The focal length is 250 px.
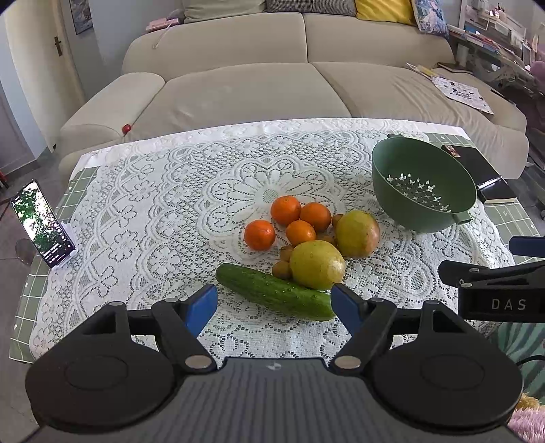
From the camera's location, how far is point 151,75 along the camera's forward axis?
39.50 inches

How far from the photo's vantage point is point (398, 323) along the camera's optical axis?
0.09 metres

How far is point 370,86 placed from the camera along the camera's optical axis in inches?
31.67

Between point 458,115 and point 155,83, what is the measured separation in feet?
4.37

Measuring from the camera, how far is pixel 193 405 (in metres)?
0.04

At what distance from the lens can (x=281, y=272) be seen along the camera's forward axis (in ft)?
1.08

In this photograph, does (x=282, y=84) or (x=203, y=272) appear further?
(x=282, y=84)

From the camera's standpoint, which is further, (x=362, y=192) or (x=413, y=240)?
(x=362, y=192)

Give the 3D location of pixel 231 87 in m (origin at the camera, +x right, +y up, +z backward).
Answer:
(-0.155, 0.512, -0.818)

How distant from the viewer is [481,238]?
1.187 feet

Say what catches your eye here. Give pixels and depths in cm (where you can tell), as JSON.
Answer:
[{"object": "yellow-green pear", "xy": [317, 264], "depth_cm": 29.7}, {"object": "cucumber", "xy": [275, 291], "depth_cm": 29.3}, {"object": "bigger green-and-red mango", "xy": [357, 233], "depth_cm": 32.4}, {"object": "phone", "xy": [43, 223]}]

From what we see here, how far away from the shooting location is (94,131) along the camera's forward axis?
67.0cm

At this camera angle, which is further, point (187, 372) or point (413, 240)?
point (413, 240)

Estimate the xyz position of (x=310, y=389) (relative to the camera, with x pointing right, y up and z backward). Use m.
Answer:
(0.009, -0.039, -0.051)

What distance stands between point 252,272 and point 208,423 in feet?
0.90

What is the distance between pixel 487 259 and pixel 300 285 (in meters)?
0.34

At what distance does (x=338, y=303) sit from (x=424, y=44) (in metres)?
1.67

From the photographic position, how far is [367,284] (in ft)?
1.09
